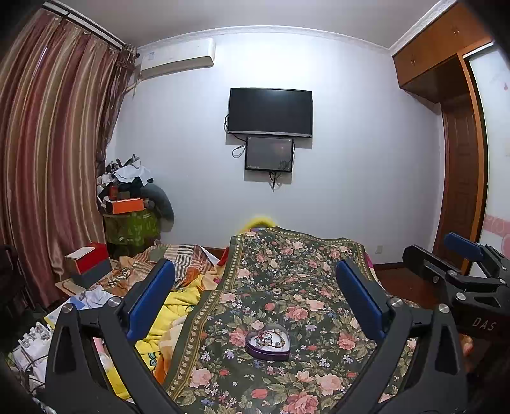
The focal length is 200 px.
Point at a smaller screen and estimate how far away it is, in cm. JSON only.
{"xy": [268, 154], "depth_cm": 160.6}
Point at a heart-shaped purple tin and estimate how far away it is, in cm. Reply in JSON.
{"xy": [267, 349], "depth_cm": 32.9}
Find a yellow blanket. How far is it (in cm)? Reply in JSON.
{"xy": [182, 302], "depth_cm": 55.0}
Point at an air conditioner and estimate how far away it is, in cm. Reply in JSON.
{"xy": [177, 58], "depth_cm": 143.2}
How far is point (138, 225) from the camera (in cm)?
143.2
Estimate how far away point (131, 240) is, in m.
1.407
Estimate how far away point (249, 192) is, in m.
1.751
